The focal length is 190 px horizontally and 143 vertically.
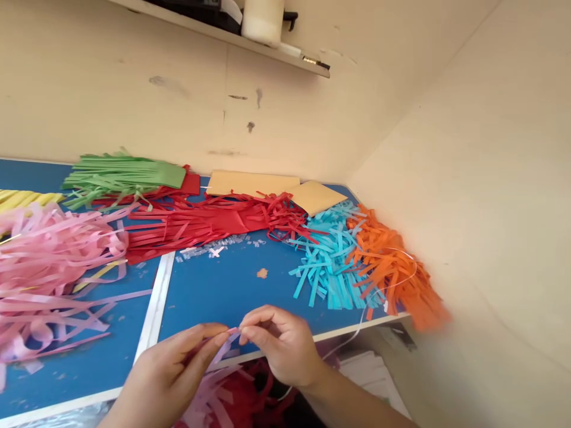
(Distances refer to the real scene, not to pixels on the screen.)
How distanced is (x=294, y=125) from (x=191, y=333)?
0.607 m

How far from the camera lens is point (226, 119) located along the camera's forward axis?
47.6 cm

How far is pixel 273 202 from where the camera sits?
51.6 cm

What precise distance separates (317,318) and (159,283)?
0.978ft

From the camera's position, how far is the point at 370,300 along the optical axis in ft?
1.316

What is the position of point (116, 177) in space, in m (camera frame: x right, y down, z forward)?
(-0.389, -0.114, 0.452)

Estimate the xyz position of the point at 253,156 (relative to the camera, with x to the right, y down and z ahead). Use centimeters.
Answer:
(-10.0, -24.2, 60.0)

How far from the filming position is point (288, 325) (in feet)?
0.769

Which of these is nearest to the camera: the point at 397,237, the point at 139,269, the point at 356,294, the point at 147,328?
the point at 147,328

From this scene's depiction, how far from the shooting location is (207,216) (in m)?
0.473

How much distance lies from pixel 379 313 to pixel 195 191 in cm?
59.9

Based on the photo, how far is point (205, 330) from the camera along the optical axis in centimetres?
20.9

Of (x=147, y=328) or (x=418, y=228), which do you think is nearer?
(x=147, y=328)

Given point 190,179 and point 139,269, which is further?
point 190,179

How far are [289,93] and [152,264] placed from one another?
0.574m

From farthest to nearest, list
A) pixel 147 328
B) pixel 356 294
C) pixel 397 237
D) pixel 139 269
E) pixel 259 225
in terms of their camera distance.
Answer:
pixel 397 237 > pixel 259 225 > pixel 356 294 > pixel 139 269 > pixel 147 328

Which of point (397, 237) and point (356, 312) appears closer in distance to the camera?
point (356, 312)

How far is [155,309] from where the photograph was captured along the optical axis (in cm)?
30.9

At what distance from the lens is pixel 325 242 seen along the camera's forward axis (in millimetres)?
475

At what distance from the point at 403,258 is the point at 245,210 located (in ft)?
1.453

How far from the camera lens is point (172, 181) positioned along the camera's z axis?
1.668ft

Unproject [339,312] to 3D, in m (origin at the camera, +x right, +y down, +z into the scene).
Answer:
(0.109, 0.261, 0.369)

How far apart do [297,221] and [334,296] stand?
0.793 feet
